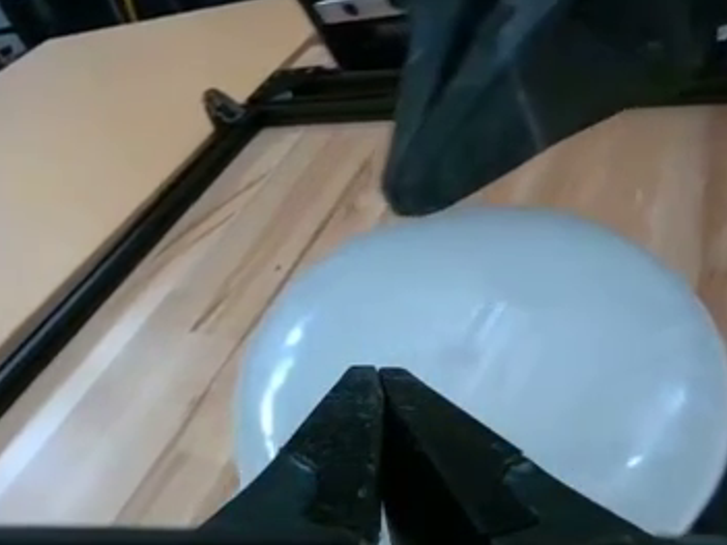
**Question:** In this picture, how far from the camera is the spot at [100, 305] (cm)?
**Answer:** About 48.4 centimeters

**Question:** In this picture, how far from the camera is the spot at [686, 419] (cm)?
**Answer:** About 13.1 centimeters

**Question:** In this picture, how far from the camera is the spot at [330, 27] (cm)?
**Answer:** About 23.7 centimeters

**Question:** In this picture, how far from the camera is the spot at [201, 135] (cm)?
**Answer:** About 67.2 centimeters

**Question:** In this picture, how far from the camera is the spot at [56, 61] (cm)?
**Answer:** About 108.2 centimeters

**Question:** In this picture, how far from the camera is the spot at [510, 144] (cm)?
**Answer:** About 15.7 centimeters

